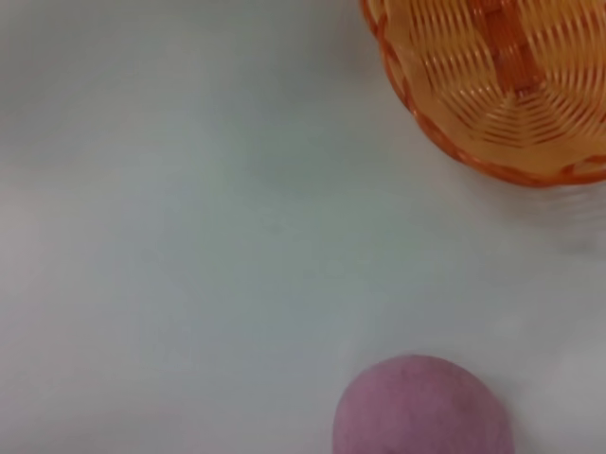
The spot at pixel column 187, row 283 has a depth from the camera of 0.253 m.
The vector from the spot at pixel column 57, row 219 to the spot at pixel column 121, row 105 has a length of 0.063 m.
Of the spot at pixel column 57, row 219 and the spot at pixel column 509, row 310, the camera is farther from the spot at pixel column 57, row 219.
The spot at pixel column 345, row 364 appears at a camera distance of 0.236 m.
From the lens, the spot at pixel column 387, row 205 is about 0.251 m away.
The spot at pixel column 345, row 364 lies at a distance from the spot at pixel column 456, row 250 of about 0.067 m.
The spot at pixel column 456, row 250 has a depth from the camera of 0.242 m.
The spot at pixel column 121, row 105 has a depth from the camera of 0.280 m.
